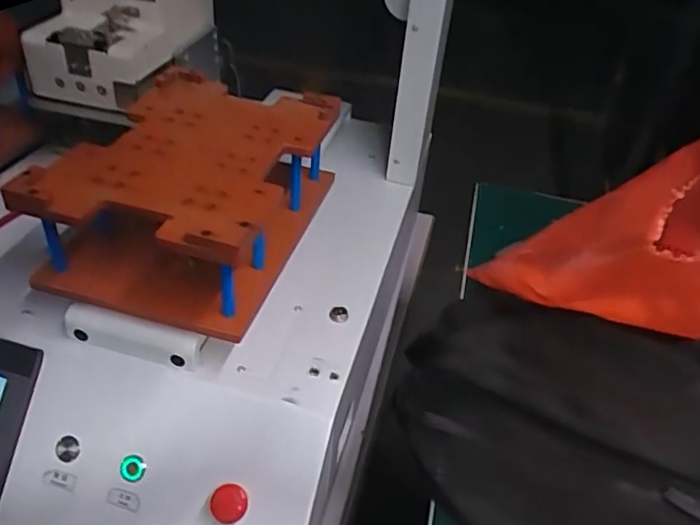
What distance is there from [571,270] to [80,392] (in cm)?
41.0

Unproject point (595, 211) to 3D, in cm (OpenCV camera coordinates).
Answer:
(17.5, -3.6, 44.1)

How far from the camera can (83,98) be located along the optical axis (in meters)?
0.65

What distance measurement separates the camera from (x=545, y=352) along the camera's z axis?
0.47 m

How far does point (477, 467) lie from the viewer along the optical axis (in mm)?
431

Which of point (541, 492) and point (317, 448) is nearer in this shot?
point (541, 492)

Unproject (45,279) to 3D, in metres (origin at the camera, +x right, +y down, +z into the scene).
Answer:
(-0.252, 0.014, 0.507)

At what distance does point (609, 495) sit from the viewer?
0.41 m

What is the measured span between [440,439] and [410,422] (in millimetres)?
25

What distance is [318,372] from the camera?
1.738 ft

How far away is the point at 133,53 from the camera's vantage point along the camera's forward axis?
0.63 meters

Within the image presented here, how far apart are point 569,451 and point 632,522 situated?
2.27 inches

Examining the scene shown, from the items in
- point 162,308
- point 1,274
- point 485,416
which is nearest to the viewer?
point 485,416

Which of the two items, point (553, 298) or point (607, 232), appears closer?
point (607, 232)

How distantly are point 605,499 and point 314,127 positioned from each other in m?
0.39

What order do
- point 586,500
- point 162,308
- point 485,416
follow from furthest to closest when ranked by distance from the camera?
1. point 162,308
2. point 485,416
3. point 586,500

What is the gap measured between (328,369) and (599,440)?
0.22 meters

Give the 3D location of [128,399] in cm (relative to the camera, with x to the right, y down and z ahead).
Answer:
(-18.6, 11.5, 51.8)

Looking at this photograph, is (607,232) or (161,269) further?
(161,269)

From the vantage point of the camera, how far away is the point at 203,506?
19.42 inches

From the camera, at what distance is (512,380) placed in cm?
46.7

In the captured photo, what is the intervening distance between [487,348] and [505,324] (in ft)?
0.11

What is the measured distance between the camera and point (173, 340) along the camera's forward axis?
50.2 centimetres
